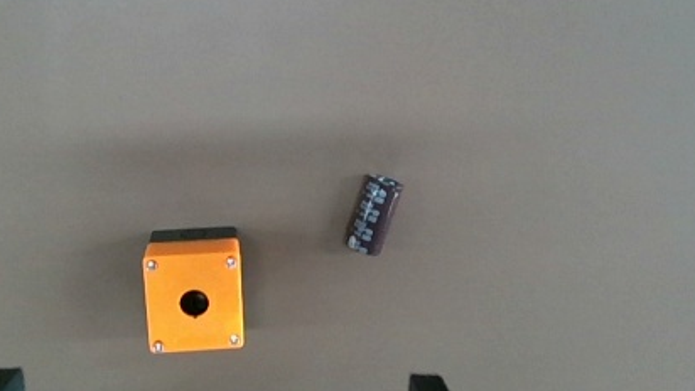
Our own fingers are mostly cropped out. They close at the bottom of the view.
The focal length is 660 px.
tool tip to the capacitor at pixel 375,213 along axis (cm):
35
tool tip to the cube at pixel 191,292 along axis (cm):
33
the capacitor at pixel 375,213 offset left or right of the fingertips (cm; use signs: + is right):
10
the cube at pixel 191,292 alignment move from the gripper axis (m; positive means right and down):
-0.04, 0.08
